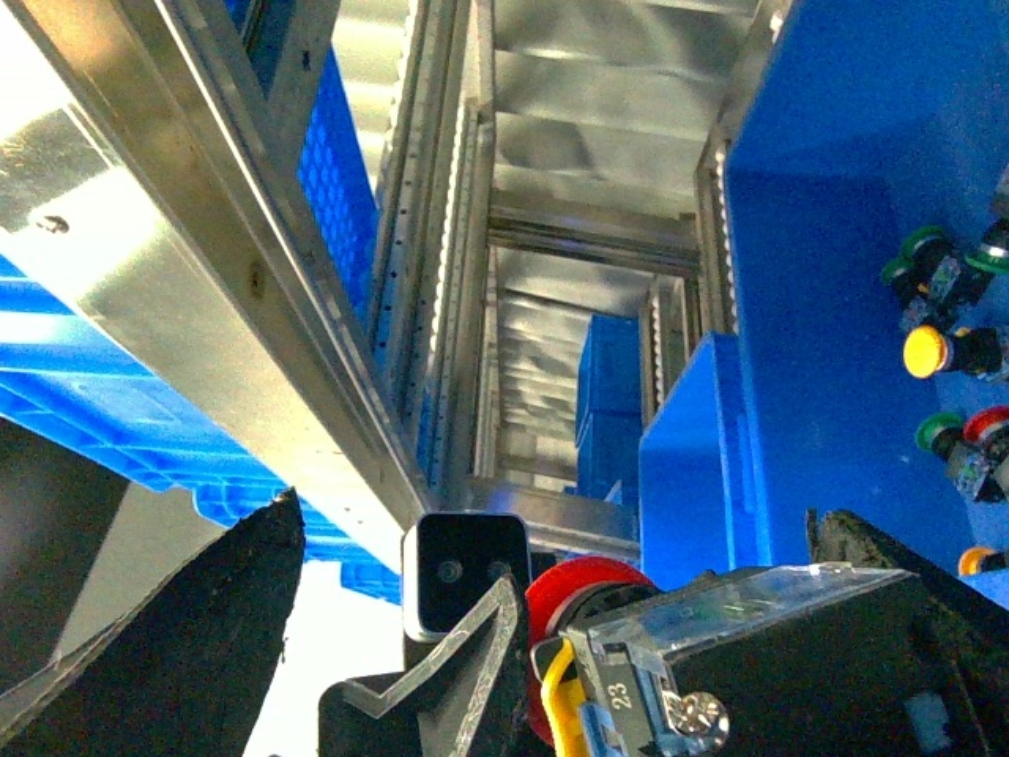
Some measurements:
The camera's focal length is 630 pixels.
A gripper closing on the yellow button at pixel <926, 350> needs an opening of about 2.8 centimeters.
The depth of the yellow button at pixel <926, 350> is 44.6 centimeters.
